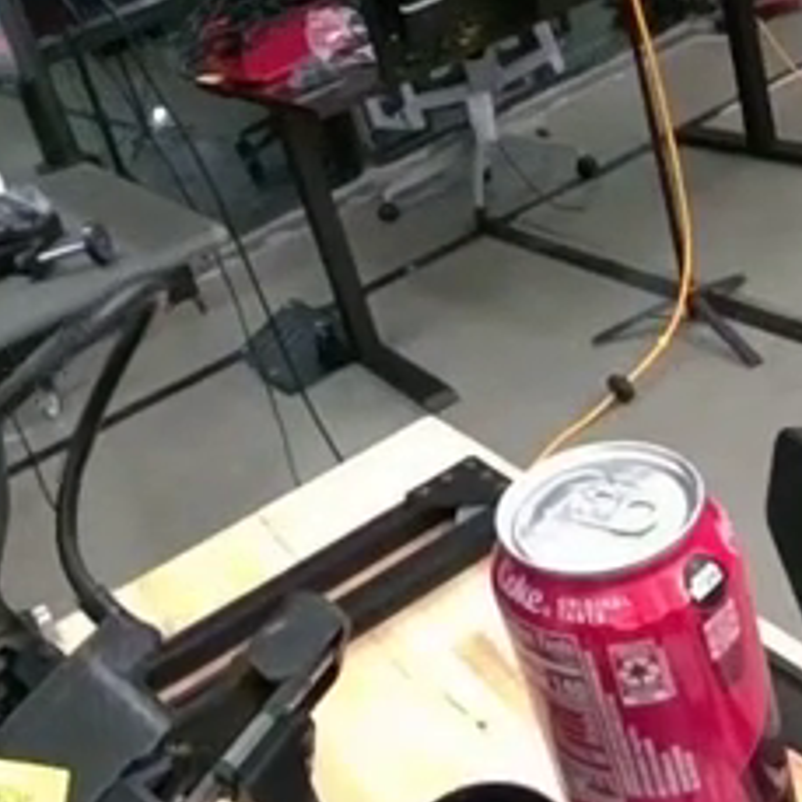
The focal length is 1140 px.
The camera is separated from the tall red can by 0.275 m.
The lid near x=604, y=506 is approximately 0.052 m in width.
Taking depth into account, the lid near x=604, y=506 and the tall red can near x=618, y=572 are 0.025 m apart.
